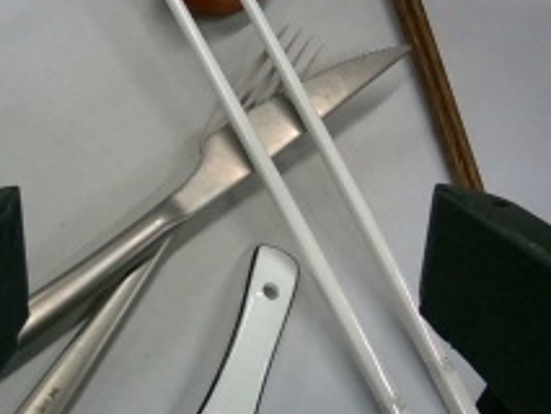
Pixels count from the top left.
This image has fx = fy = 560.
Which sits closer to the camera, point (350, 14) or the steel fork at (78, 366), in this frame? Reply in plain English.
=> Of point (350, 14) and the steel fork at (78, 366), nearest the camera position is the steel fork at (78, 366).
Point (472, 293) is how far from the steel fork at (78, 366)? Reply in plain English.
=> A straight line from the steel fork at (78, 366) to point (472, 293) would be 4.8 inches long.
Which sits in front relative to the camera, point (485, 182) or point (97, 329)? Reply in plain English.
=> Of point (97, 329) and point (485, 182), the one nearer the lens is point (97, 329).
I need to know which of point (278, 151) and point (472, 293) is farther from the camera. Reply in plain English.
=> Comparing point (278, 151) with point (472, 293), the object at greater depth is point (278, 151).
